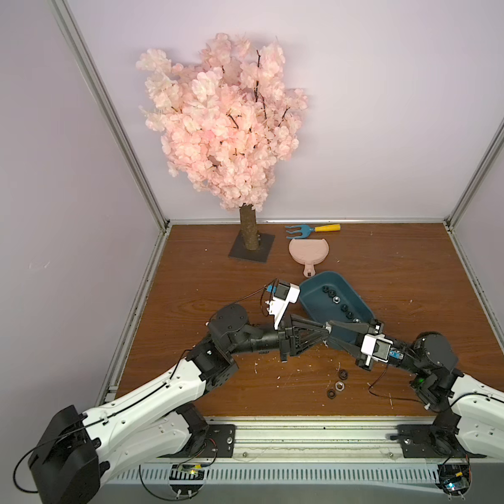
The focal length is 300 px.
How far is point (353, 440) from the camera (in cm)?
76.3
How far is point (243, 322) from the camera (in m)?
0.544
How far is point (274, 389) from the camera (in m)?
0.832
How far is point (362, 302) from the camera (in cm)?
92.5
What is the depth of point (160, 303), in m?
1.019
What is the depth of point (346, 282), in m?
0.970
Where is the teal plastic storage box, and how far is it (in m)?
(325, 293), 1.015 m
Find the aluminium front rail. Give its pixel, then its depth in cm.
(261, 440), 76.7 cm
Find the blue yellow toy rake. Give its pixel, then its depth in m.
(304, 232), 1.184 m
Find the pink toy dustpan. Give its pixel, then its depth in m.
(308, 253), 1.133 m
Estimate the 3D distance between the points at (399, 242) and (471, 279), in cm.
28.1
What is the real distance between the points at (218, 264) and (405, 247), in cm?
70.4
